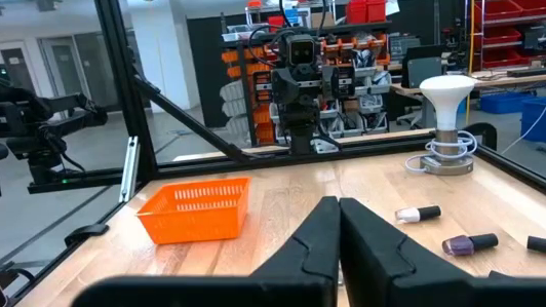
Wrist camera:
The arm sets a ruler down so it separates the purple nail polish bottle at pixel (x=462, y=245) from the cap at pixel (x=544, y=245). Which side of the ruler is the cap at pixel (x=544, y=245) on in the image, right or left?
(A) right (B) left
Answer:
(A)
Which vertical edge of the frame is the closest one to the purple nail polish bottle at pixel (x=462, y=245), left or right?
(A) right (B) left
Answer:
(A)
